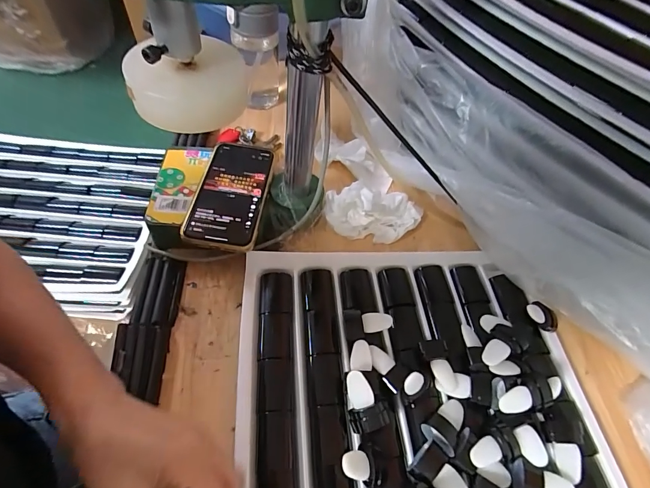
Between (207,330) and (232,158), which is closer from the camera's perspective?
(207,330)

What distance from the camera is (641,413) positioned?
1.173 ft

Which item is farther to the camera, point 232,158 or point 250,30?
point 250,30

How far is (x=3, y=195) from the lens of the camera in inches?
26.96

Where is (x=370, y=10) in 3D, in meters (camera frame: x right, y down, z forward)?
(0.053, -0.271, 0.423)

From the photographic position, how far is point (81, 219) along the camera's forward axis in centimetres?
67.6

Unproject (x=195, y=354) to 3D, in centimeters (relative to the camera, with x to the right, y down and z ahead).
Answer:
(-12.8, 11.0, 36.2)

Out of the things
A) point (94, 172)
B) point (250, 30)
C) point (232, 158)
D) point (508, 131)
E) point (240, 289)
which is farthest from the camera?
point (94, 172)

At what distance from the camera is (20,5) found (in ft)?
5.398

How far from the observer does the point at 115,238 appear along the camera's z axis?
66.3 cm

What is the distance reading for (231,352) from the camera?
0.367 m

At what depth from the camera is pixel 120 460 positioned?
235 millimetres

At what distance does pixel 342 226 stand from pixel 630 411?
357mm

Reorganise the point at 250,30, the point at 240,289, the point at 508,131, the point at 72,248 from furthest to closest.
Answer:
the point at 72,248
the point at 250,30
the point at 240,289
the point at 508,131

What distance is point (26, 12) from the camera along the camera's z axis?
166.3 cm

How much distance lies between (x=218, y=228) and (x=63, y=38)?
2.008m

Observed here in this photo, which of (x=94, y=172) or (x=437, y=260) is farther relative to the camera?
(x=94, y=172)

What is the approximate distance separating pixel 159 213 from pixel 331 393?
0.258m

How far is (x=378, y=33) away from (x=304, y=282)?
31.2 centimetres

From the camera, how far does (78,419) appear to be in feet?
0.805

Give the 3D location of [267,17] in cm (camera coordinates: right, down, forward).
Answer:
(-7.7, -30.3, 48.7)

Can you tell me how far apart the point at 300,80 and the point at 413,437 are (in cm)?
32.8

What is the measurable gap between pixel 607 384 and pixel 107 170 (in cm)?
87.5
